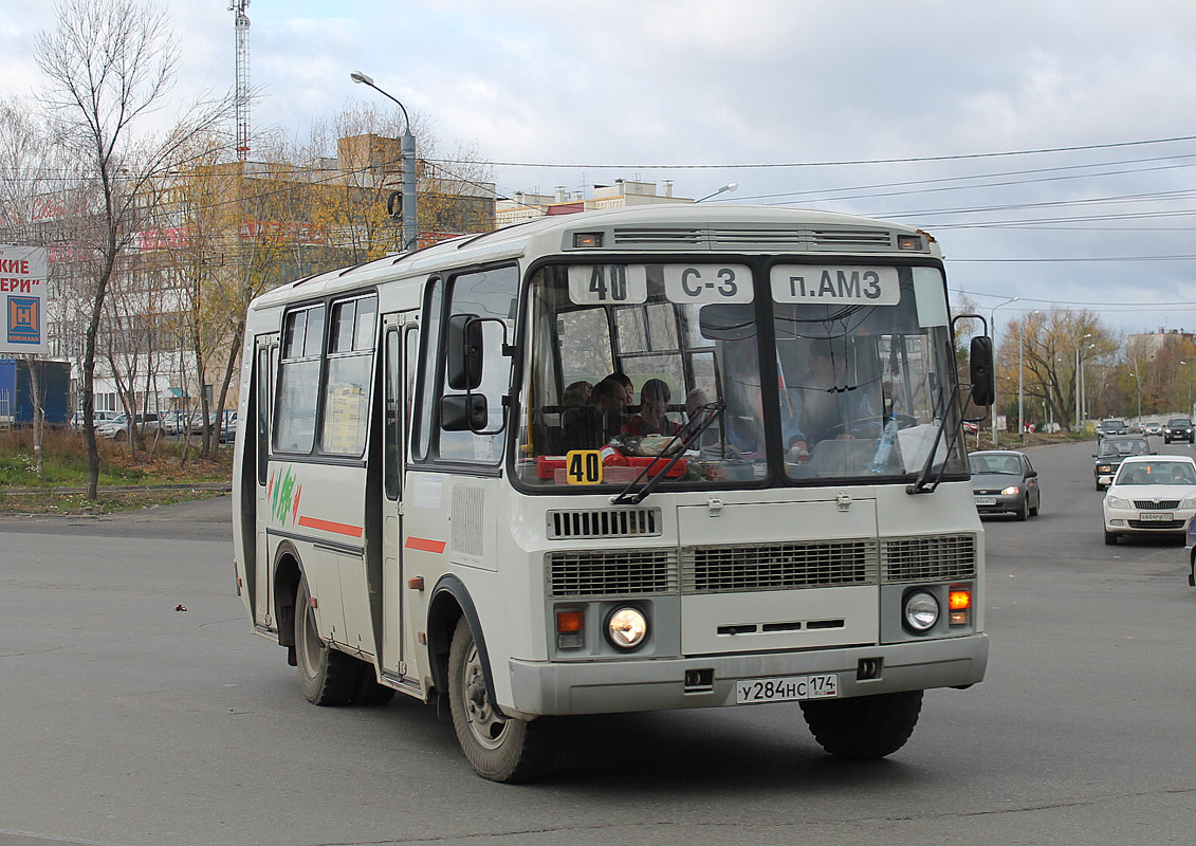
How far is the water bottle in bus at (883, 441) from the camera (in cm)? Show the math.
Edges: (894, 415), (874, 473)
True span ≈ 30.2 cm
Span in pixels = √((894 − 874)² + (473 − 415)²) = 61 px
Focal length ≈ 1430 px
Depth = focal length × true span / span in pixels = 1430 × 30.2 / 61 = 708.0 cm
